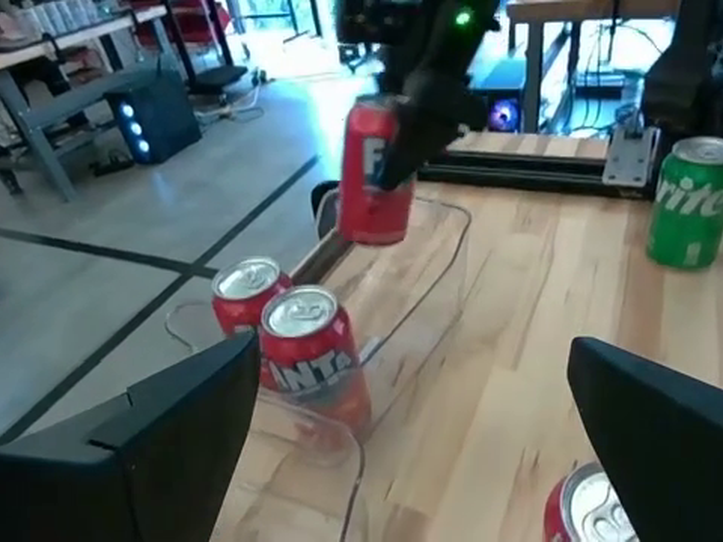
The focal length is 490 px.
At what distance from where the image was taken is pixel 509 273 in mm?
541

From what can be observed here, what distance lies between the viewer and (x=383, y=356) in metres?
0.472

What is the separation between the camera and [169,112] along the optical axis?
3.320 m

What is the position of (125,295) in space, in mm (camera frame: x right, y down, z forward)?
(-1037, 110, 2160)

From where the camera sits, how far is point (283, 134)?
3391 millimetres

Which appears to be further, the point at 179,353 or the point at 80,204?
the point at 80,204

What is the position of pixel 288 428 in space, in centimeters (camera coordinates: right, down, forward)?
(-6.3, 13.6, 42.3)

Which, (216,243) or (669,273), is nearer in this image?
(669,273)

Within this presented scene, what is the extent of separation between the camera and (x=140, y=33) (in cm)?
364.0

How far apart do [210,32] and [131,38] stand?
2.853 feet

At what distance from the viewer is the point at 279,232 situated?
7.762 ft

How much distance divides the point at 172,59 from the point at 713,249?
370.2 cm

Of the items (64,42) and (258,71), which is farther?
(258,71)

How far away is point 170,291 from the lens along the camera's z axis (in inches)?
83.58

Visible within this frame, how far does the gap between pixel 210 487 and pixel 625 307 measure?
0.481m

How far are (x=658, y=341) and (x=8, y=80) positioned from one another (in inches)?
133.66

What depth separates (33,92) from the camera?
10.302 feet

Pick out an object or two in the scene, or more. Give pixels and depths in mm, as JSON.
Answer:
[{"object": "red soda can", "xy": [372, 170], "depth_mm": 385}]
